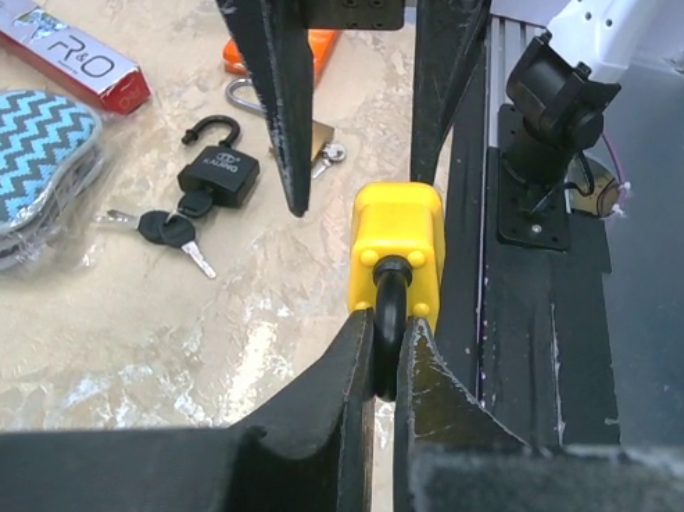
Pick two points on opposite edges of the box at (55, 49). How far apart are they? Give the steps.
Actual span ≈ 5.0 cm
Edges: (42, 71), (70, 26)
Span in pixels = √((70 - 42)² + (71 - 26)²) = 53 px
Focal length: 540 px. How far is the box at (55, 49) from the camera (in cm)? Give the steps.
Depth = focal length × actual span / span in pixels = 540 × 5.0 / 53 = 50.9 cm
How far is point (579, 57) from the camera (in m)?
0.434
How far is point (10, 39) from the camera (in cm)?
50.3
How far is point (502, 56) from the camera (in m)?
0.705
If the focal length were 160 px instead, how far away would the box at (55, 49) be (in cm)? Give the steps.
Depth = focal length × actual span / span in pixels = 160 × 5.0 / 53 = 15.1 cm
